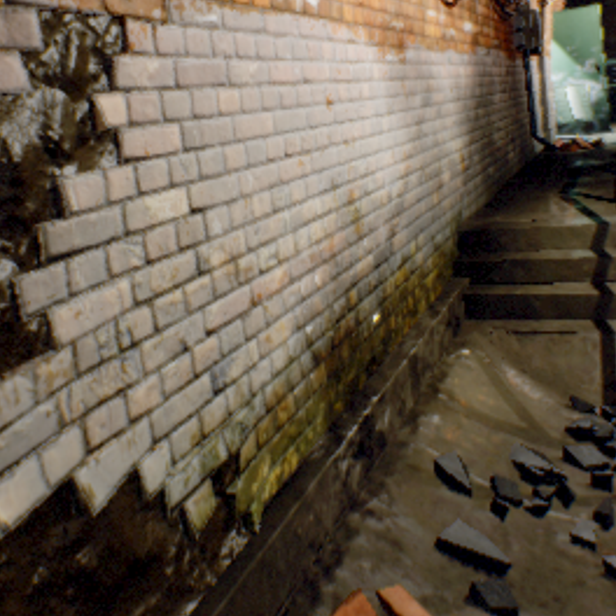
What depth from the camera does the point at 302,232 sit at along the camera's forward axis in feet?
9.53

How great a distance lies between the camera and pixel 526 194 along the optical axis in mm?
6686

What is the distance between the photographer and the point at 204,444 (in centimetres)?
225

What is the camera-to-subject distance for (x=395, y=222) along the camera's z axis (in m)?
4.04

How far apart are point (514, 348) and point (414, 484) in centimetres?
168

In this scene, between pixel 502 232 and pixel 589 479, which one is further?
pixel 502 232

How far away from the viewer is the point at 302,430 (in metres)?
2.92

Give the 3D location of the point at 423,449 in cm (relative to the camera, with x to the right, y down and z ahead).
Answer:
(51, 58, 348)

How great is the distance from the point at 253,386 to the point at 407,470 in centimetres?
103

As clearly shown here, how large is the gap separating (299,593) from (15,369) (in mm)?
1385

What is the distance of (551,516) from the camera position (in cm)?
333

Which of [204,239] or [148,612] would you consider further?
[204,239]

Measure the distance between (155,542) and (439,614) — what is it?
110 centimetres

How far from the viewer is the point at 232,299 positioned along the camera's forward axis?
2.41 m

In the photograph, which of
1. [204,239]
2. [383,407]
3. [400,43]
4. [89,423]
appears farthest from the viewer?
[400,43]

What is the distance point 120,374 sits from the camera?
190 centimetres

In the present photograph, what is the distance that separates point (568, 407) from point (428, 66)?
225 centimetres

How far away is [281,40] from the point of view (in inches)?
106

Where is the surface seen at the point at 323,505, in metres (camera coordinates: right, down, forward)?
(0.05, 0.66, 2.82)

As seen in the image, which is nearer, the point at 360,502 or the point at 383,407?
the point at 360,502

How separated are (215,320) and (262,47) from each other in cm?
100

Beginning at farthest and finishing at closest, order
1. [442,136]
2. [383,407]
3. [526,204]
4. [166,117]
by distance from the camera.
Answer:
[526,204] → [442,136] → [383,407] → [166,117]

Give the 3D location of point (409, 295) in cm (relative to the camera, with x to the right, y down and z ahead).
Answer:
(57, -10, 426)
